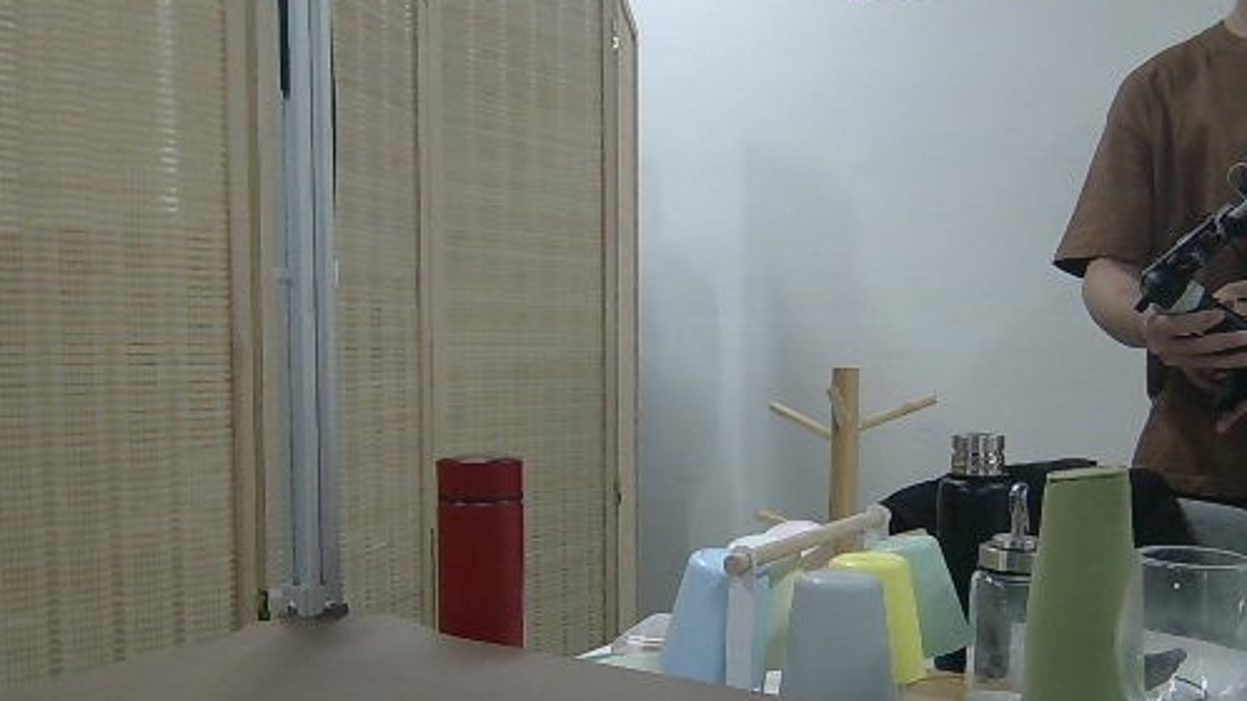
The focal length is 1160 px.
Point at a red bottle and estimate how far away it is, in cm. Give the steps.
Position in the image: (482, 486)
Opposite edges: (439, 550), (522, 550)
Size in the image = 522 − 439 = 83 px
Actual size ≈ 5.8 cm
Depth = focal length × actual size / size in the image = 1160 × 5.8 / 83 = 81.1 cm
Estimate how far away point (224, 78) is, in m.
1.30
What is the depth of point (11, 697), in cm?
66.7
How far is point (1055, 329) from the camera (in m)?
2.48
